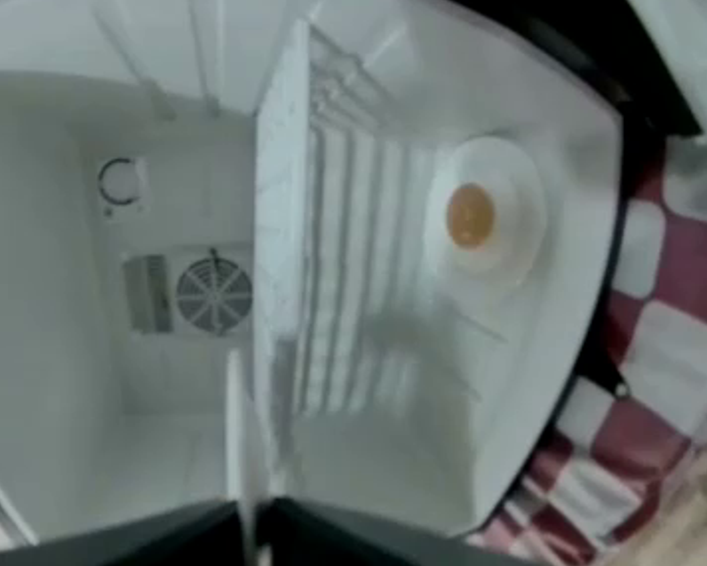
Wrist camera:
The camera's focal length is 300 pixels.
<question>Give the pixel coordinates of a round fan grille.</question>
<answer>column 211, row 294</answer>
